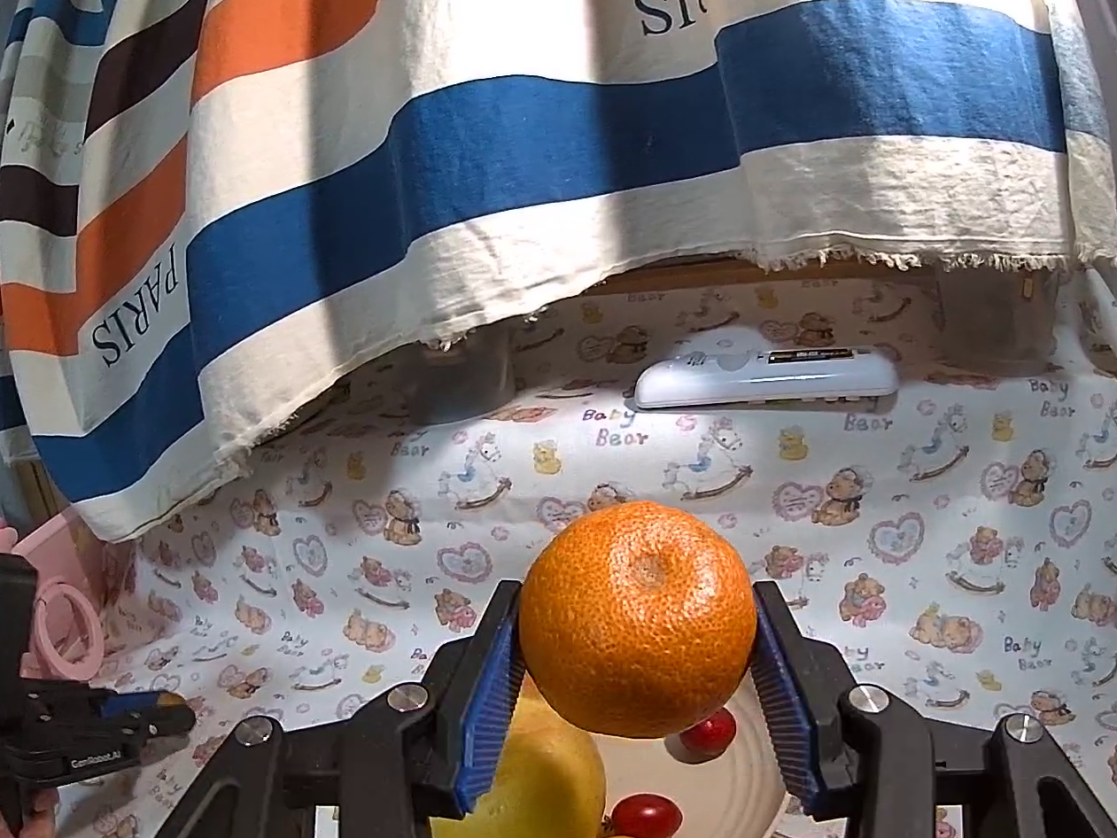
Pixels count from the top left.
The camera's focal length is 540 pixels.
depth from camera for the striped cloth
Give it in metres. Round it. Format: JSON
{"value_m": 0.21}

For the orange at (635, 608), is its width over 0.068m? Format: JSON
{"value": false}

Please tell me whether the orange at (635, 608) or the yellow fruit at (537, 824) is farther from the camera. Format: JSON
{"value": "yellow fruit"}

